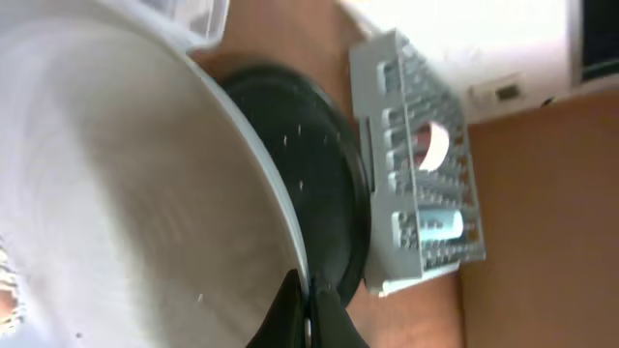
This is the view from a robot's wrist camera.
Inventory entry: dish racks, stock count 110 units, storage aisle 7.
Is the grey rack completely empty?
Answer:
No, it has items in it.
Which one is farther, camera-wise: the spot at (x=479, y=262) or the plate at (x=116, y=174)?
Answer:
the spot at (x=479, y=262)
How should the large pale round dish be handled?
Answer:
Grip its rim firmly and keep it steady.
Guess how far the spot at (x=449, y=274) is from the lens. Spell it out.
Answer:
ninety-one centimetres
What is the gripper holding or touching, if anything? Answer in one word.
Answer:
Plate
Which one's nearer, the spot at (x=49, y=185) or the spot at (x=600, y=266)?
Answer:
the spot at (x=49, y=185)
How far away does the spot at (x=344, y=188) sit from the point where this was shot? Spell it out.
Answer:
fifty-five centimetres
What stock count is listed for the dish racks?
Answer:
The listed stock count is 110 units.
